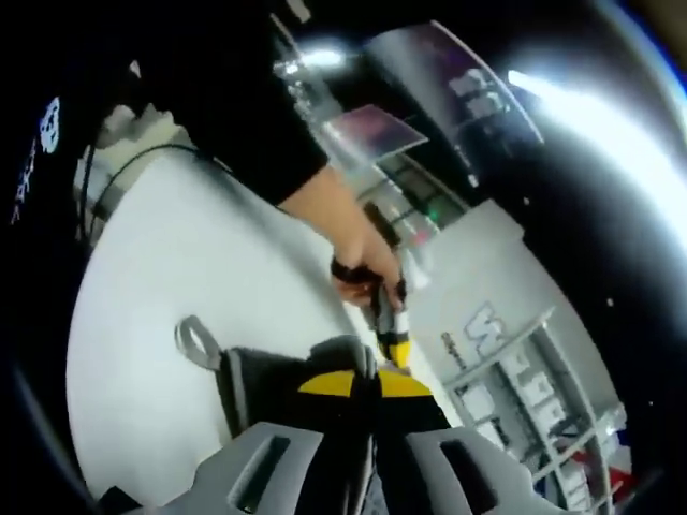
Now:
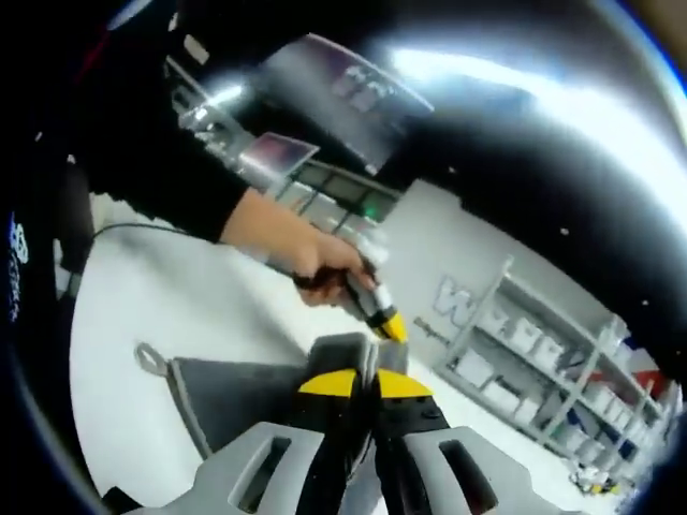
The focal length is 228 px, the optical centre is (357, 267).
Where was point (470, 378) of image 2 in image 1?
[471, 409]
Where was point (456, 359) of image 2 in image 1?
[466, 387]
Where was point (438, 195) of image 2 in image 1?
[503, 221]
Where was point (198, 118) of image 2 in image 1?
[287, 72]
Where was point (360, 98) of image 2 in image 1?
[476, 104]
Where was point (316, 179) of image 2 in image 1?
[391, 166]
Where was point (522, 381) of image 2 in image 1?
[514, 431]
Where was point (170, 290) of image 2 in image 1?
[238, 246]
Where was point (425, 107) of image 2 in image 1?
[536, 137]
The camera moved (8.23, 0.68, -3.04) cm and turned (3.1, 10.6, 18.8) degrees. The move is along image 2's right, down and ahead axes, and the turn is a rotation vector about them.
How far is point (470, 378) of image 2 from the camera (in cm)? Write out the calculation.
Match in image 1: (471, 409)
Lens distortion: too large to triangulate
Depth by eye ≈ 209.3 cm
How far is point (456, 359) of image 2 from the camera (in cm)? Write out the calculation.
Match in image 1: (466, 387)
Lens distortion: too large to triangulate
Depth by eye ≈ 228.7 cm
